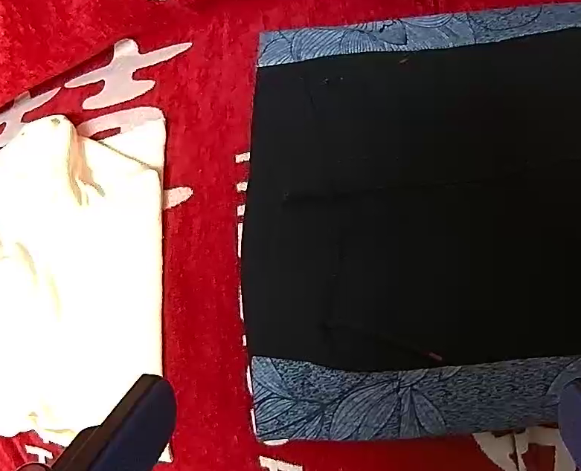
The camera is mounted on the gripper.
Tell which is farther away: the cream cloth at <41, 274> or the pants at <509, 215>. The cream cloth.
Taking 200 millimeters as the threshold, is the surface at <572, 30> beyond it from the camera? Yes.
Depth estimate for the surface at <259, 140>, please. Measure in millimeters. 388 millimeters.
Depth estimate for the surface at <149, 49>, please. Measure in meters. 0.482 meters.
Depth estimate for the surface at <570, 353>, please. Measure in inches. 10.4 inches.
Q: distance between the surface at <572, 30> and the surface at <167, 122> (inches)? 15.6 inches.
